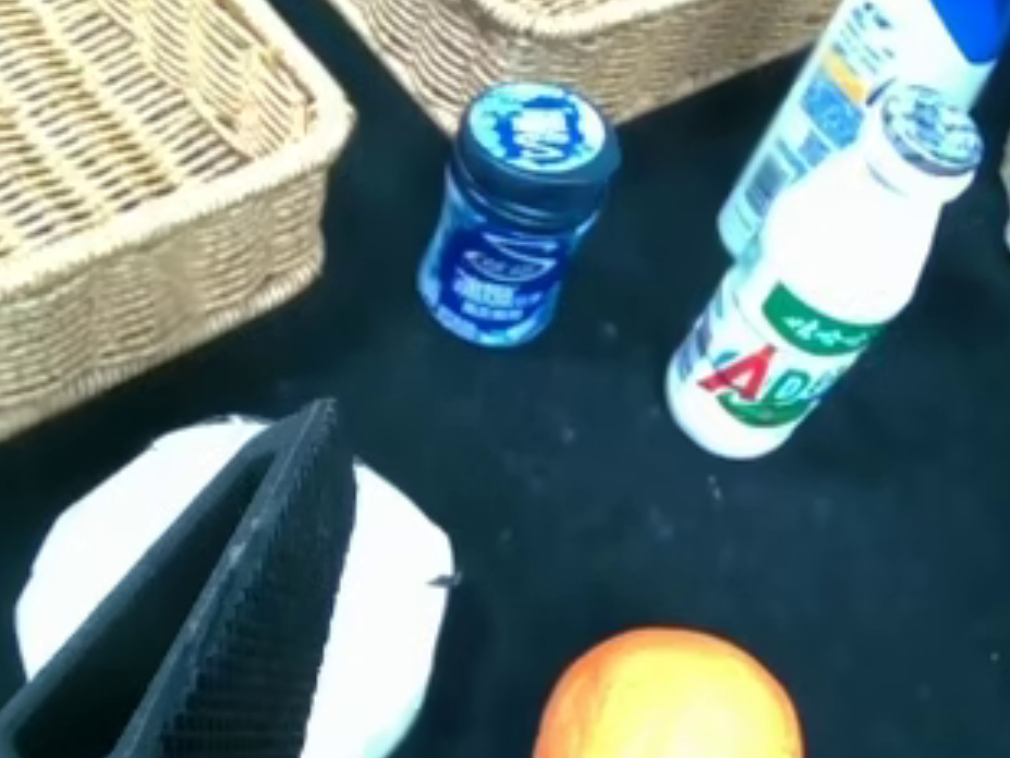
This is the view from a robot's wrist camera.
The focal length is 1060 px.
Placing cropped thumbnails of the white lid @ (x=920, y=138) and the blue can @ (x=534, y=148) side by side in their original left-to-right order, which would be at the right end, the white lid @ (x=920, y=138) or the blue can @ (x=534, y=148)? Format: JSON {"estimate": "the white lid"}
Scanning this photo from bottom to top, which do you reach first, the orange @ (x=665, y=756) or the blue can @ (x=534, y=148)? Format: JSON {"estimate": "the orange"}
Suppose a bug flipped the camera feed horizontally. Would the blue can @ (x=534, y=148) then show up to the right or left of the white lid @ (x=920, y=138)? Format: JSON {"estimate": "right"}
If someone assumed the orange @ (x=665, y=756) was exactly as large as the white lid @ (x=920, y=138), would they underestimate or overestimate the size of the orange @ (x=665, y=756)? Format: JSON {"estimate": "underestimate"}
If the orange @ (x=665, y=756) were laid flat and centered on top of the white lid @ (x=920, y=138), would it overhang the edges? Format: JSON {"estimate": "yes"}
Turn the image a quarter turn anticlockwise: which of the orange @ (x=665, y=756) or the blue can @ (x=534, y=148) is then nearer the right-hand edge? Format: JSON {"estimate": "the orange"}
